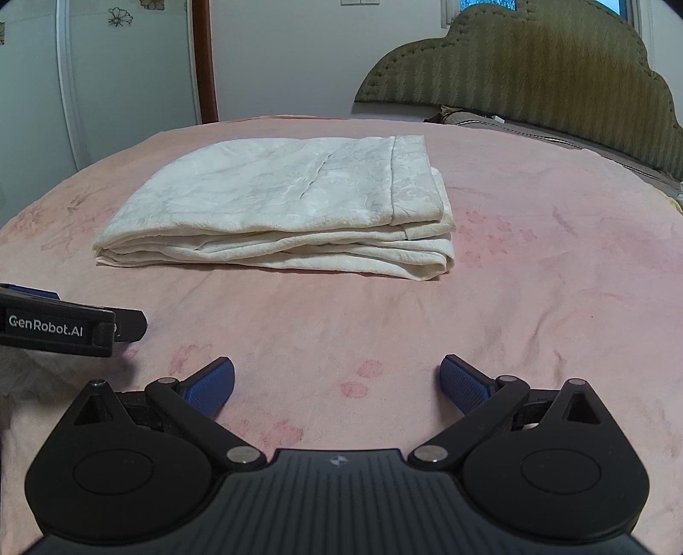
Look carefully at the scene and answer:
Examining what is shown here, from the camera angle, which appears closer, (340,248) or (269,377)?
(269,377)

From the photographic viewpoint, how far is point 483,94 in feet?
3.660

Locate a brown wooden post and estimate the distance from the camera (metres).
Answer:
(204, 60), 1.205 metres

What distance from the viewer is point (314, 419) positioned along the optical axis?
0.414 ft

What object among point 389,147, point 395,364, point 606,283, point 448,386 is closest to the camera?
point 448,386

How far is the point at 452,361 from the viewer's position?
130 mm

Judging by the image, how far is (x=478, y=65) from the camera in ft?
3.405

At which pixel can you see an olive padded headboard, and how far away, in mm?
(534, 81), 1010 mm

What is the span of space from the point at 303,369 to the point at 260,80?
1630 mm

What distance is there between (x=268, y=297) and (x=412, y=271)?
9.1 cm

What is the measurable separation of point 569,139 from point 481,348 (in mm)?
1564

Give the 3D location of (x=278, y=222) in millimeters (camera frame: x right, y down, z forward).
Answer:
(-39, -44, 193)

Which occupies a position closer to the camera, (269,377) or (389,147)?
(269,377)

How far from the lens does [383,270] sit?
0.662 ft

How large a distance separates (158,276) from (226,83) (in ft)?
5.308

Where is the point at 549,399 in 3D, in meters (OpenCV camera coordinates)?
(0.065, 0.033, 0.081)

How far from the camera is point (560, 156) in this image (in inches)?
18.82

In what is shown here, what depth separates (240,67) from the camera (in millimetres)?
1261

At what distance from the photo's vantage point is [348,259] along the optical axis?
0.204 meters
